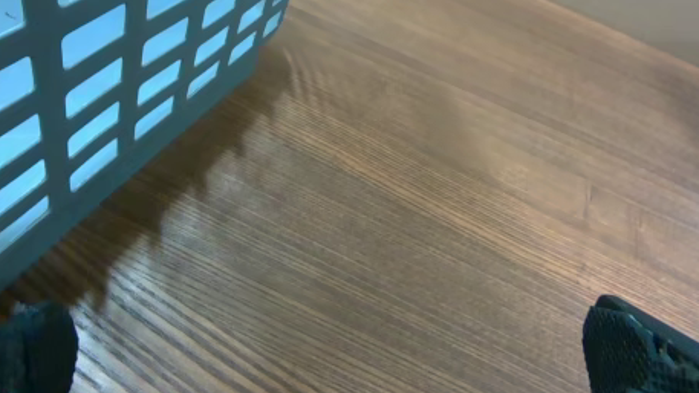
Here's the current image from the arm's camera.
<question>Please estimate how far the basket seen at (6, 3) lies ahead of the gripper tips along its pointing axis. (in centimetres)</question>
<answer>24.3 centimetres.</answer>
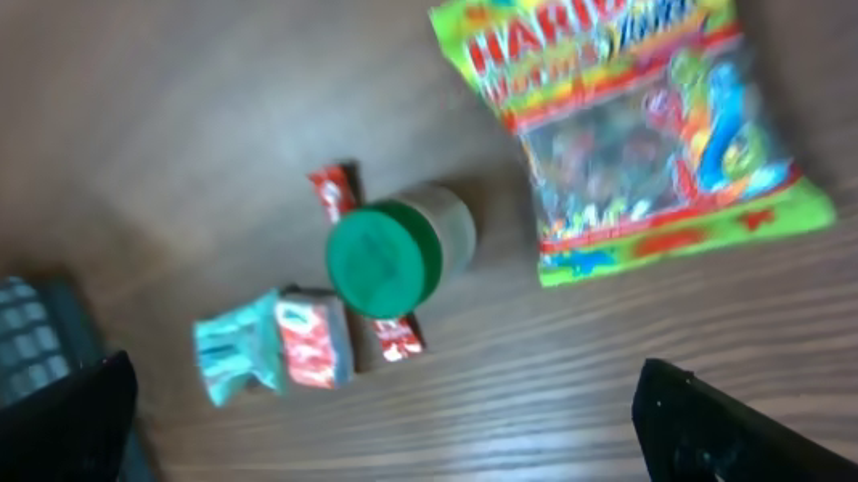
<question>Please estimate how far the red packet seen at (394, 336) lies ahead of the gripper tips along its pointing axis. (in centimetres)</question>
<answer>23.7 centimetres.</answer>
